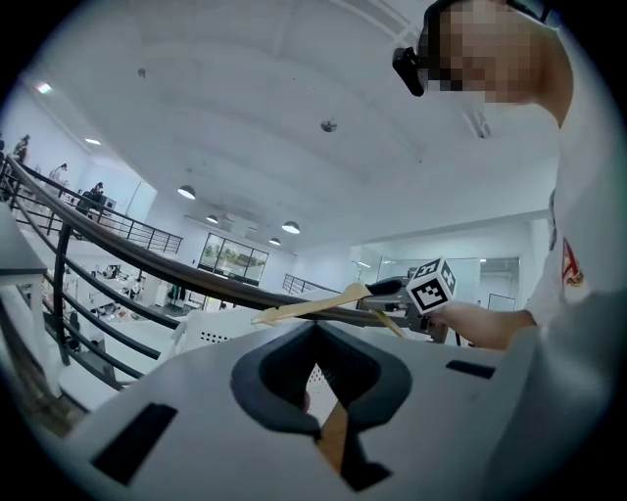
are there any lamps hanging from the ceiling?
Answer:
yes, several
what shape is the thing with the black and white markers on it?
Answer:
a cube
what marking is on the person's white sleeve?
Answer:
a red design
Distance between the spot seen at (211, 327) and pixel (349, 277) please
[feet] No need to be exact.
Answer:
The direct distance between the spot seen at (211, 327) and pixel (349, 277) works out to 11 feet.
